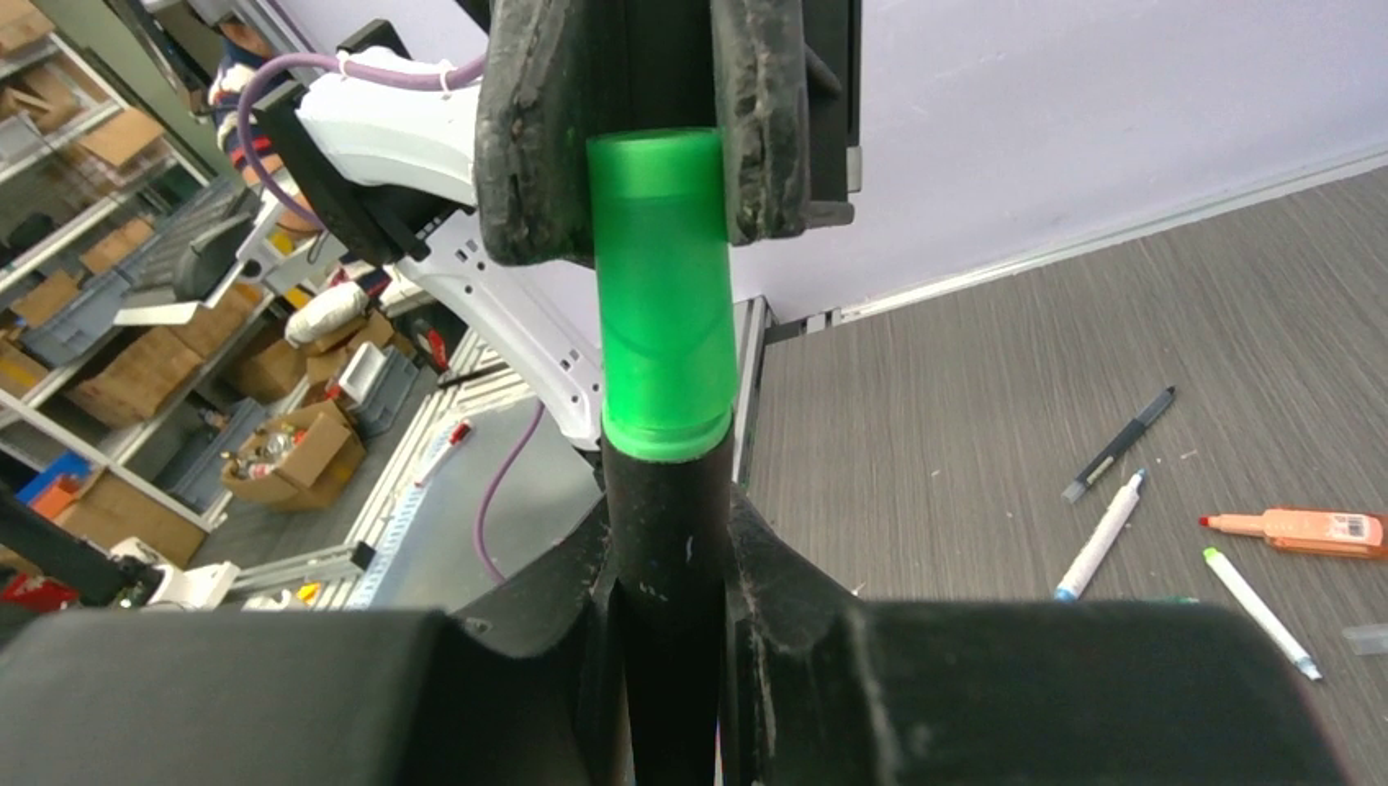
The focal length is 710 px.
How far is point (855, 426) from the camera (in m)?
0.639
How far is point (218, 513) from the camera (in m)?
3.381
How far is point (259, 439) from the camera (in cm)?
303.4
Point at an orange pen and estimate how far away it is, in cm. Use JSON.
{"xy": [1333, 533], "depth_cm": 38.7}
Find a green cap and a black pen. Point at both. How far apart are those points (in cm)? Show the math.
Green cap: at (652, 167), depth ≈ 6.6 cm
Black pen: at (1135, 429), depth ≈ 49.4 cm
Offset in the image plane ≈ 32.3 cm
Depth offset = 49.4 - 6.6 = 42.8 cm
Straight-line distance = √(offset in the image plane² + depth offset²) = √(32.3² + 42.8²) = 53.6 cm
